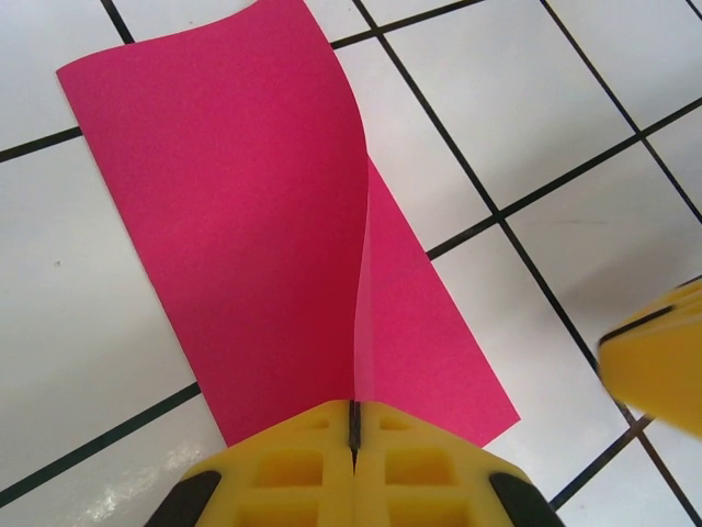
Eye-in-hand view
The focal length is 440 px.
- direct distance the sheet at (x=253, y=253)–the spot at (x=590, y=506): 15.4 cm.
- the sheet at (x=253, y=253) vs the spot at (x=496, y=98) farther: The spot at (x=496, y=98).
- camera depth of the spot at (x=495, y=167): 19.0 cm.
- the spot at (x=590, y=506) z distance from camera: 15.8 cm.
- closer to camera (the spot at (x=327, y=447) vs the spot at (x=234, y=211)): The spot at (x=327, y=447).
